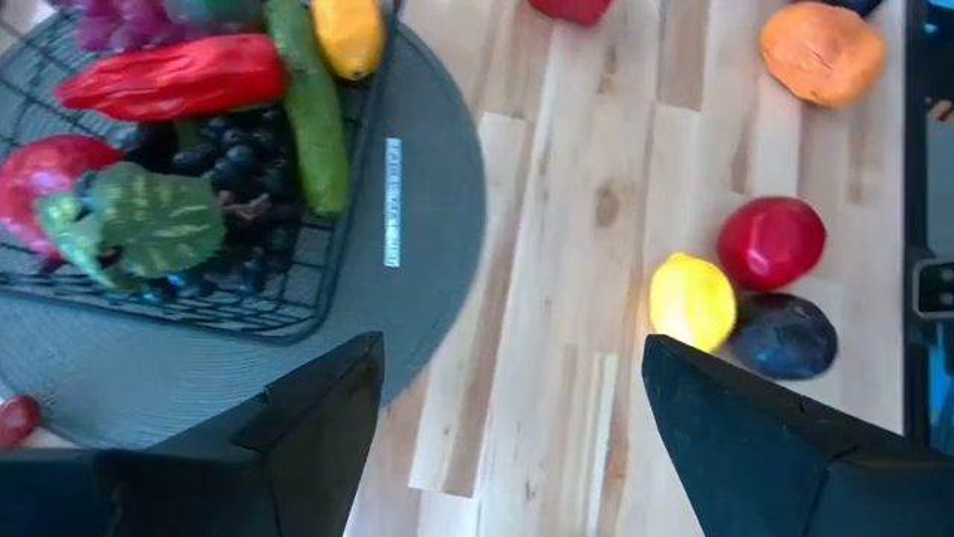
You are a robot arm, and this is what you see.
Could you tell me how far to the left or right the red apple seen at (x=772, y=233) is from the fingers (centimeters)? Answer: It's 18.4 centimeters right.
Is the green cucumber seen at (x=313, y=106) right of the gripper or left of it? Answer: Confirmed: left.
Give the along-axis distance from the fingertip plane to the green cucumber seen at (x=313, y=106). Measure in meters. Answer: Something like 0.233 meters.
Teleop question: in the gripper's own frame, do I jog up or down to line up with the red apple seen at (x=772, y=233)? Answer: You'd move down.
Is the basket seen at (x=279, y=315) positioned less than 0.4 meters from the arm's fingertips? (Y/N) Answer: Y
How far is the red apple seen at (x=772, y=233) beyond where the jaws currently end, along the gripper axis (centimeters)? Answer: Around 21.3 centimeters forward.
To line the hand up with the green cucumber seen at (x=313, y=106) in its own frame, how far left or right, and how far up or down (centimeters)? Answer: You'd move 11.9 centimeters left and 5.0 centimeters up.
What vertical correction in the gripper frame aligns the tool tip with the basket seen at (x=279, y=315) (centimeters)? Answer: The gripper should go 8.3 centimeters down.
